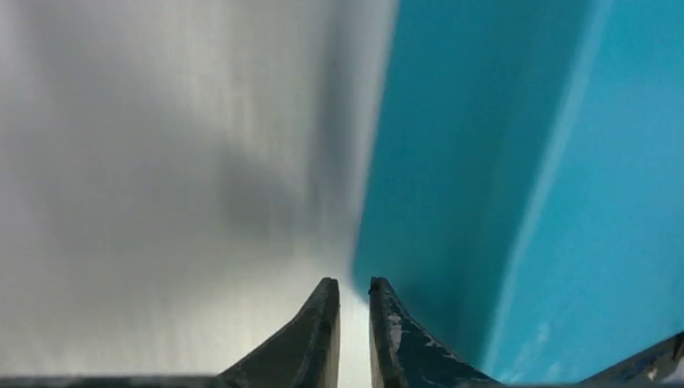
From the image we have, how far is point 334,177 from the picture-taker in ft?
0.496

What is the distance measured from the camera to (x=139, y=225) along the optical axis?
126 mm

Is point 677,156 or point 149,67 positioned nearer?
point 149,67

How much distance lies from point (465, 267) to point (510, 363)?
33 mm

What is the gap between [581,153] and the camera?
0.112m

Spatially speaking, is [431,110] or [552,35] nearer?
[552,35]

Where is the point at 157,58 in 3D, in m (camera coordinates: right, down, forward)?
(-0.041, -0.030, 0.113)

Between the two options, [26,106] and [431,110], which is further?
[431,110]

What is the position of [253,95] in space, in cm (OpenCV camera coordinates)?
(-2.2, -2.5, 12.8)

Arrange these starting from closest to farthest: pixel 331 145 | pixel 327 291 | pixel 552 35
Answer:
pixel 552 35 → pixel 327 291 → pixel 331 145

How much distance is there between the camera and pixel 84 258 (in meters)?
0.123

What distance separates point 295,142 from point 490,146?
0.054 metres

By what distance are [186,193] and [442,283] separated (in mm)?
72

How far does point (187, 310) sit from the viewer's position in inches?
5.66

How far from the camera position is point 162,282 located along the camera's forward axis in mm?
136

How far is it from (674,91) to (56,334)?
0.556 ft

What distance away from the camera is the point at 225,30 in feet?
0.388

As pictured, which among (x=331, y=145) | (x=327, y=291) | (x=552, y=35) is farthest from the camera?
(x=331, y=145)

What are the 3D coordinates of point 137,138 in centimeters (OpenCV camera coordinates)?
(-4.8, -1.3, 11.8)

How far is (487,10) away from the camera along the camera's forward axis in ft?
0.366

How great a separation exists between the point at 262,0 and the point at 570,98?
7.3 cm

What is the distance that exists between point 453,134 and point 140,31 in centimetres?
7.5

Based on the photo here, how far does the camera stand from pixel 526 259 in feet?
0.384
